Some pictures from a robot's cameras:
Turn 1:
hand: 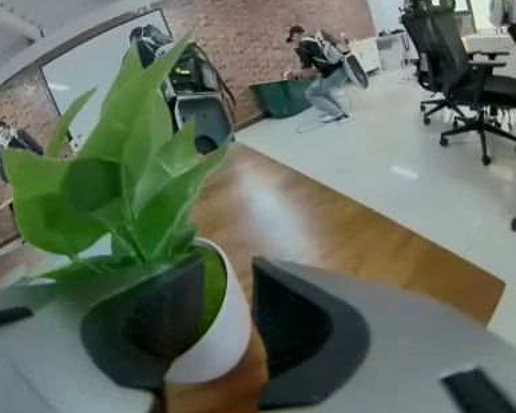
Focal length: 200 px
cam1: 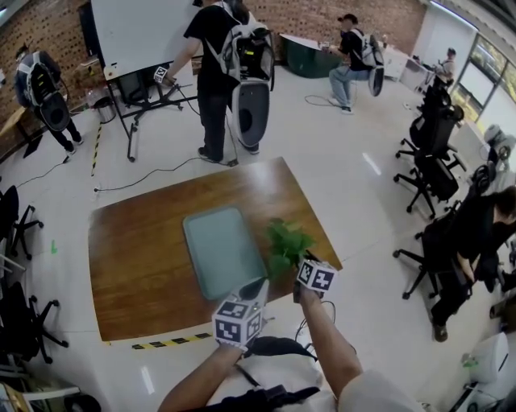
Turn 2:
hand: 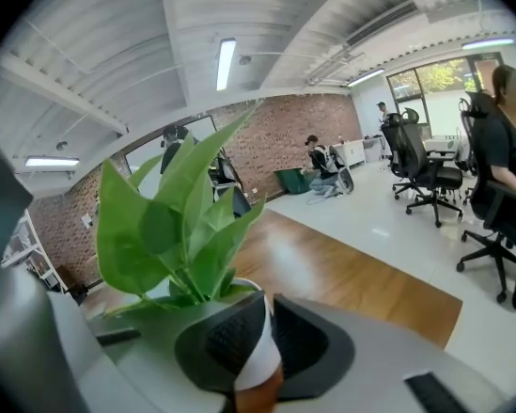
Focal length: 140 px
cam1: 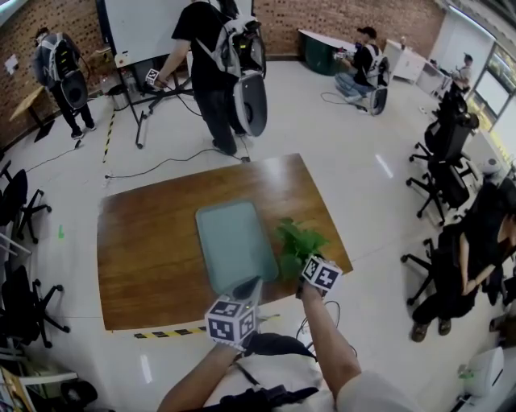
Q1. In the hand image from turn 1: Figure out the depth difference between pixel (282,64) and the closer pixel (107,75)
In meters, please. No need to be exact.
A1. 2.0 m

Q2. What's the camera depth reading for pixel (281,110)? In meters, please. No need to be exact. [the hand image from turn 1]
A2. 3.1 m

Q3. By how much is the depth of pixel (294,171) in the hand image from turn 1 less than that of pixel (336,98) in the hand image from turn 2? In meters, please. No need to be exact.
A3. 3.6 m

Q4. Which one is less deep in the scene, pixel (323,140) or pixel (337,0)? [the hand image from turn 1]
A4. pixel (323,140)

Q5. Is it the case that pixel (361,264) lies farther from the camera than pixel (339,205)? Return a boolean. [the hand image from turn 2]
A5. false

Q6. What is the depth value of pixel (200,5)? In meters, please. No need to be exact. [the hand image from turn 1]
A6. 2.1 m

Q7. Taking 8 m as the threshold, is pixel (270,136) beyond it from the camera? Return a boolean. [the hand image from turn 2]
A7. false

